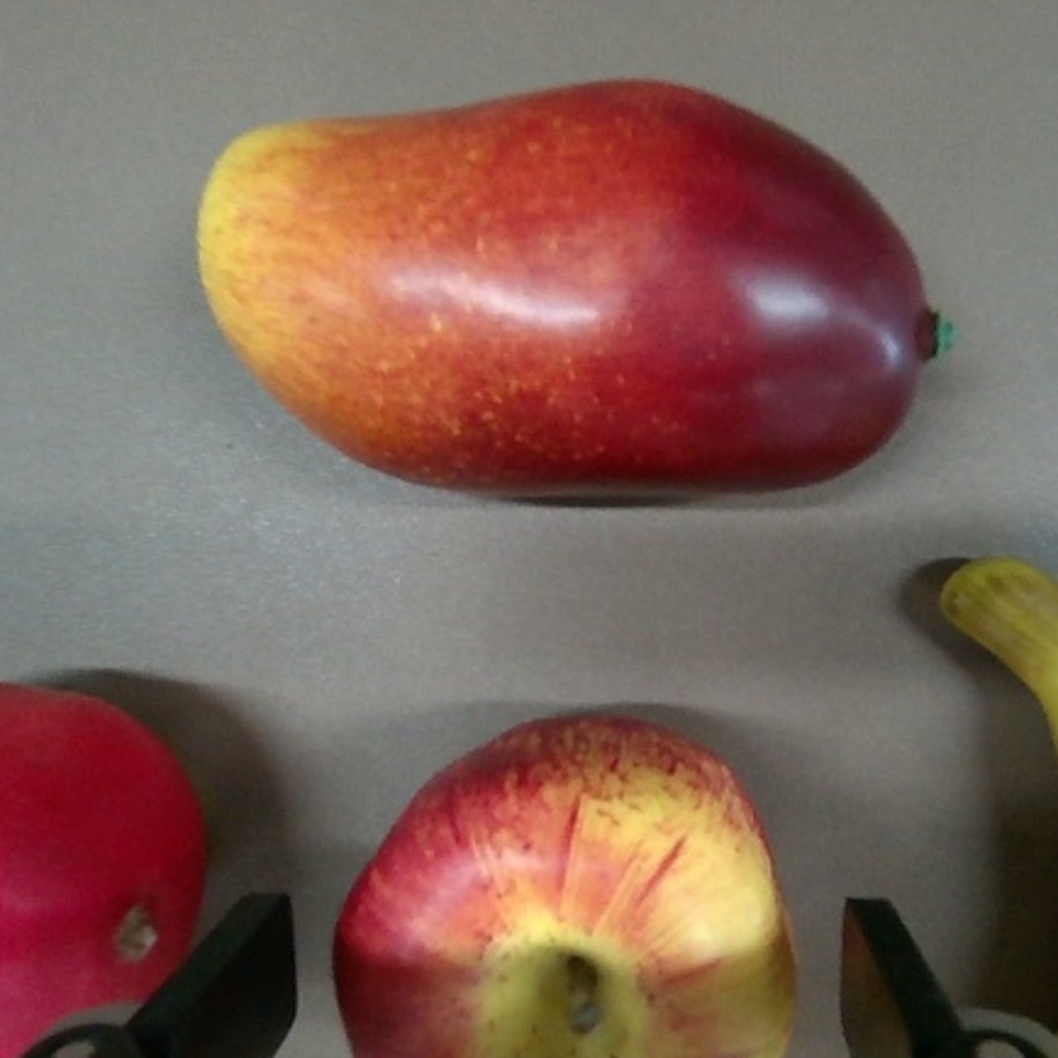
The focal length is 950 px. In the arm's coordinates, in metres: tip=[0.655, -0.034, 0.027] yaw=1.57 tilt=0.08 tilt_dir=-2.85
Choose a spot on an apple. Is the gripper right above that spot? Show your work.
Apple: at (561, 951)
Where the gripper would land: (567, 952)
Gap right in the picture: about 0.002 m
Gap up in the picture: about 0.011 m
Picture right, in the arm's axes = (cos(yaw), sin(yaw)) = (cos(1.57), sin(1.57)) = (0.001, 1.000)
Picture up, in the arm's axes = (-sin(yaw), cos(yaw)) = (-1.000, 0.001)
Move = gap right * picture right + gap up * picture up = 0.002 * (0.001, 1.000) + 0.011 * (-1.000, 0.001) = (-0.011, 0.002) m
Goal = tip + move = (0.655, -0.034) + (-0.011, 0.002) = (0.644, -0.032) m
Distance to move = sqrt((-0.011)^2 + 0.002^2) = 0.011 m
Lined up (within 0.02 m)? 0.011 < 0.02, so yes
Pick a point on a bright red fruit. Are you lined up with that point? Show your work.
Bright red fruit: at (20, 830)
Where the gripper would land: (567, 952)
Gap right in the picture: about -0.079 m
Gap up in the picture: about 0.029 m
Picture right, in the arm's axes = (cos(yaw), sin(yaw)) = (cos(1.57), sin(1.57)) = (0.001, 1.000)
Picture up, in the arm's axes = (-sin(yaw), cos(yaw)) = (-1.000, 0.001)
Move = gap right * picture right + gap up * picture up = -0.079 * (0.001, 1.000) + 0.029 * (-1.000, 0.001) = (-0.029, -0.079) m
Goal = tip + move = (0.655, -0.034) + (-0.029, -0.079) = (0.626, -0.113) m
Distance to move = sqrt((-0.029)^2 + (-0.079)^2) = 0.084 m
Lined up (within 0.02 m)? 0.084 >= 0.02, so no
